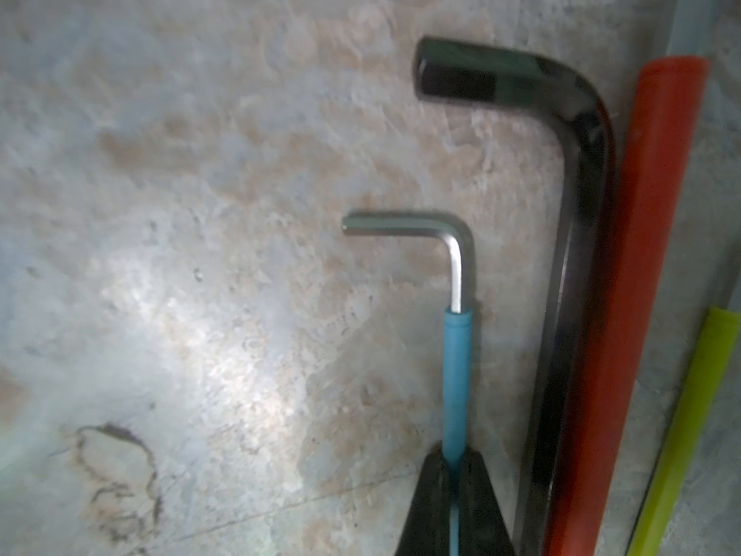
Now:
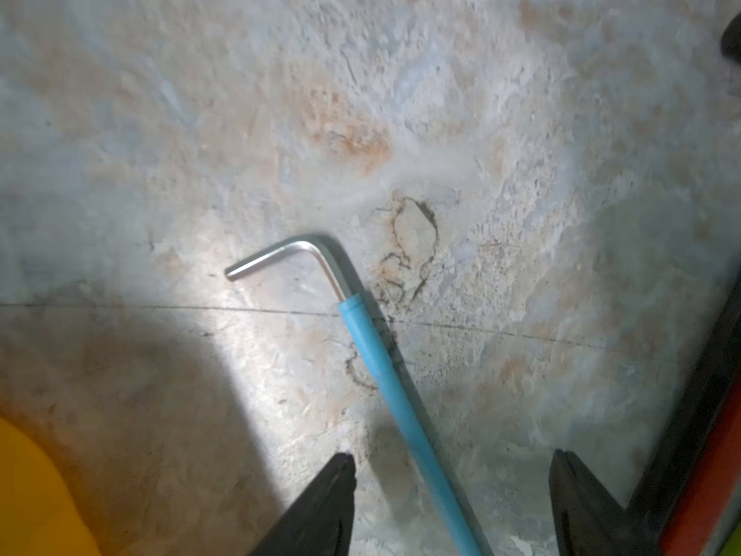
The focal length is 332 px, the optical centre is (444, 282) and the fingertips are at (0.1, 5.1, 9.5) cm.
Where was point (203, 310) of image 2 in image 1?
out of view
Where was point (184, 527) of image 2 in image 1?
out of view
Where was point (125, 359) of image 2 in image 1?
out of view
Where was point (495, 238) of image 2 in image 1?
[224, 423]
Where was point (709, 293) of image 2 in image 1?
[518, 371]
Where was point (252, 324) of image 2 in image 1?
out of view
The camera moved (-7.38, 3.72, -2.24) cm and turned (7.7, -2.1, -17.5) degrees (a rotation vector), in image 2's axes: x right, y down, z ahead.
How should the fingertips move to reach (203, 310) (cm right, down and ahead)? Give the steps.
In image 1: out of view, so can't triangulate
Depth by eye ≈ 9.5 cm
Right of the camera = (x - centre x) · depth / focal length = (203 - 444) · 9.5 / 332 = -6.9 cm
Down from the camera = (y - centre y) · depth / focal length = (310 - 282) · 9.5 / 332 = 0.8 cm
From the fingertips = (right, down, depth) - fingertips = (-6.9, 0.8, 9.5) - (0.1, 5.1, 9.5) = (-7.0, -4.3, 0.0) cm
Between the fingers? no
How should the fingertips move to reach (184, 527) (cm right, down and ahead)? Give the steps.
In image 1: out of view, so can't triangulate
Depth by eye ≈ 10.4 cm
Right of the camera ≈ -8.2 cm
Down from the camera ≈ 7.2 cm
From the fingertips = (right, down, depth) - fingertips = (-8.2, 7.2, 10.4) - (0.1, 5.1, 9.5) = (-8.3, 2.1, 0.9) cm
Between the fingers? no
